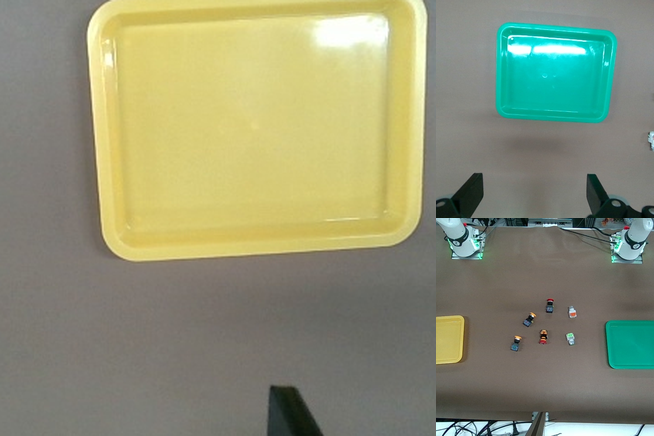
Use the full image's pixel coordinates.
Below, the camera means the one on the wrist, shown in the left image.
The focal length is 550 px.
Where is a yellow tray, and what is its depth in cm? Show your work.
Position in the image: (259, 117)
Endpoints: (93, 132), (424, 112)
Size in the image = √((424 - 93)² + (132 - 112)²) = 332 px
Physical size ≈ 33.7 cm
Distance from the camera = focal length × physical size / size in the image = 550 × 33.7 / 332 = 55.8 cm
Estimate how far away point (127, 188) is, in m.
0.588
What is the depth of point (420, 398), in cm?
62.8
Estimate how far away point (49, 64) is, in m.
0.565
